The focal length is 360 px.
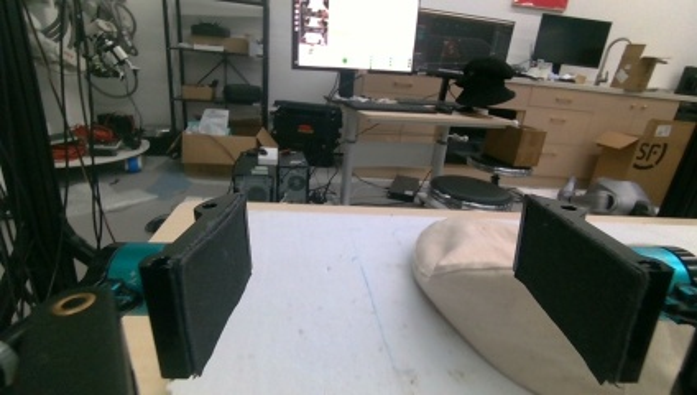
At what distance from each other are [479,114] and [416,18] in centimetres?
57.5

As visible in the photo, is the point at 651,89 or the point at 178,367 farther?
the point at 651,89

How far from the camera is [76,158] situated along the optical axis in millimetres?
2169

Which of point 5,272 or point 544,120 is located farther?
point 544,120

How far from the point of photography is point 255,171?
5.070 ft

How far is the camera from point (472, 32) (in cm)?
187.7

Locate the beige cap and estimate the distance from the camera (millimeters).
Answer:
(477, 264), 244 millimeters

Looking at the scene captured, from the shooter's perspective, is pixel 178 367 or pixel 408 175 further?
pixel 408 175

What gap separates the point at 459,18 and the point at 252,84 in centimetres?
175.0

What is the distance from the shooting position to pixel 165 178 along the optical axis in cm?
237.8

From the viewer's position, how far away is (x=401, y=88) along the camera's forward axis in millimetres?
2624

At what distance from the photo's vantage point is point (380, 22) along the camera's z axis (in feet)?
5.539

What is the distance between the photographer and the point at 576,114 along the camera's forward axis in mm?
2839

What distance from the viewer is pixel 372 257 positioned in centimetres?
37.3

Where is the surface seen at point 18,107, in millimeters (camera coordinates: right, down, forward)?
(-808, -218, 868)

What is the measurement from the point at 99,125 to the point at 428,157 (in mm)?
2160

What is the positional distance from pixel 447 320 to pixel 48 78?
2.690m

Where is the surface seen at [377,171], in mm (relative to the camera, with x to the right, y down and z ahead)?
(220, -195, 2773)
